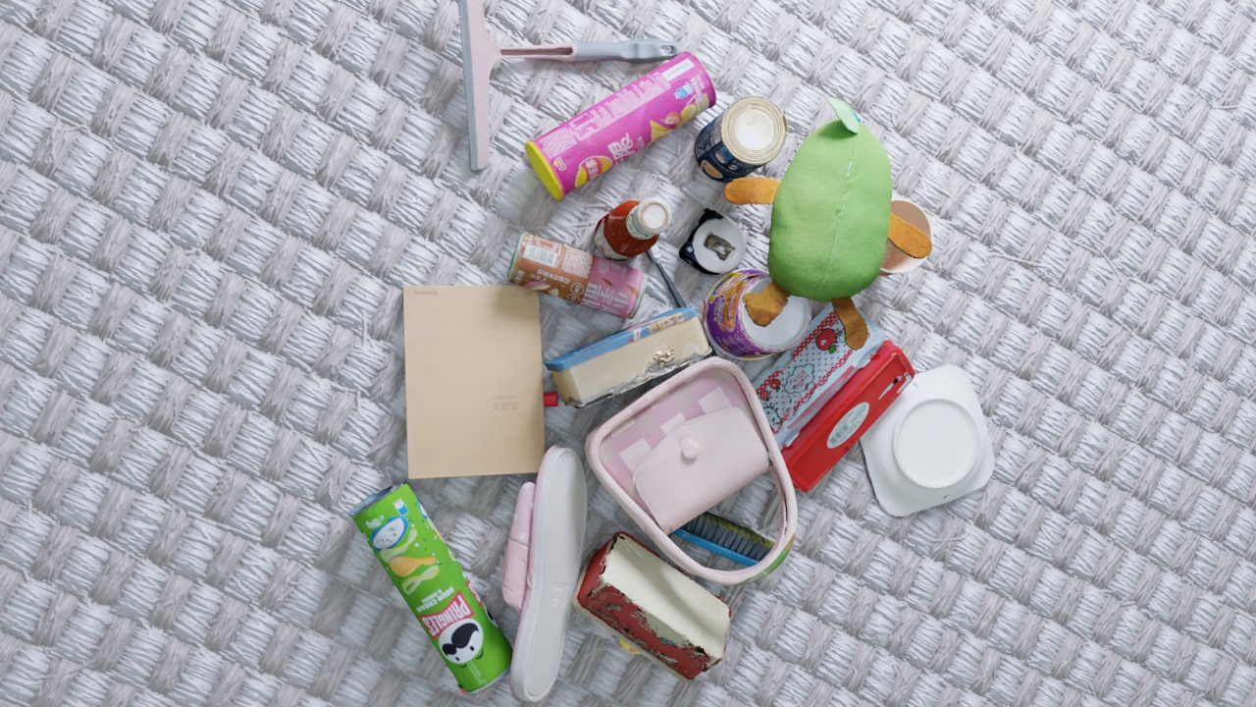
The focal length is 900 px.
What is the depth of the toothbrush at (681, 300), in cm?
104.0
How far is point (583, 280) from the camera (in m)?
0.966
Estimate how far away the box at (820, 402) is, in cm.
105.1
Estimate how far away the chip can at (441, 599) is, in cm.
96.9
